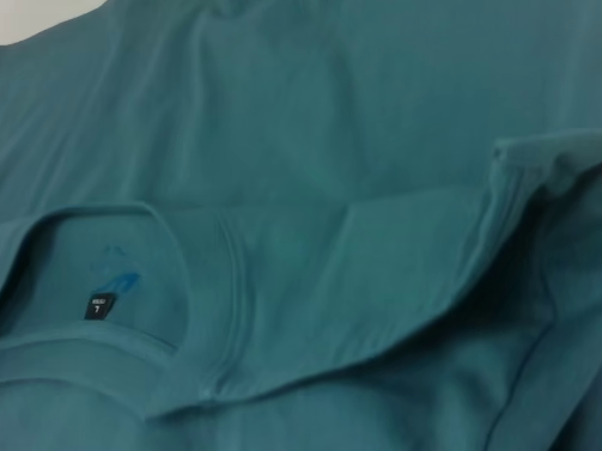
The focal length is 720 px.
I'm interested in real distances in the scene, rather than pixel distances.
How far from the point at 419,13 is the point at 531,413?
0.721 ft

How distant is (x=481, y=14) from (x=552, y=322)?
168 mm

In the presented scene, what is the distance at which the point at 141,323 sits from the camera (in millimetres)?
338

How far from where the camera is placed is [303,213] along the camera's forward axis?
0.33 m

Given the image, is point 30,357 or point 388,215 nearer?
point 388,215

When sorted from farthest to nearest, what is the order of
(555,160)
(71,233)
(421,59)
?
(71,233) > (421,59) > (555,160)

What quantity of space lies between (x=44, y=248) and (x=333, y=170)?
0.613 feet

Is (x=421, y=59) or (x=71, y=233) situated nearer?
(x=421, y=59)

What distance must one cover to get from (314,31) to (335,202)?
13.2cm

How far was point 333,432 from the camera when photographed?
249 millimetres

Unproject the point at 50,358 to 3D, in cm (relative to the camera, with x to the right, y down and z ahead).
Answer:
(-12.1, 6.5, 35.5)

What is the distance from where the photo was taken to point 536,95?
296 mm

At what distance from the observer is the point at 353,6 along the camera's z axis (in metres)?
0.40

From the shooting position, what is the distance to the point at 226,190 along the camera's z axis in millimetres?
362

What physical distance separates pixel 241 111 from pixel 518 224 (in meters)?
0.18

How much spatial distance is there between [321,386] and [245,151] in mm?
150

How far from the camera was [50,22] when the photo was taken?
0.63m

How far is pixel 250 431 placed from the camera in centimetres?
27.0

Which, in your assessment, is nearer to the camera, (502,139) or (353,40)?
(502,139)

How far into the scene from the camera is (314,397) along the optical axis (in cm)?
26.4

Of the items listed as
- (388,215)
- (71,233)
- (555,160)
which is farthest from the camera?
(71,233)

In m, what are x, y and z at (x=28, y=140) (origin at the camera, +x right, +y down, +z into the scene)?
(-0.190, -0.059, 0.511)

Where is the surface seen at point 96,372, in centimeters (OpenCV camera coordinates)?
(-9.3, 6.7, 33.1)
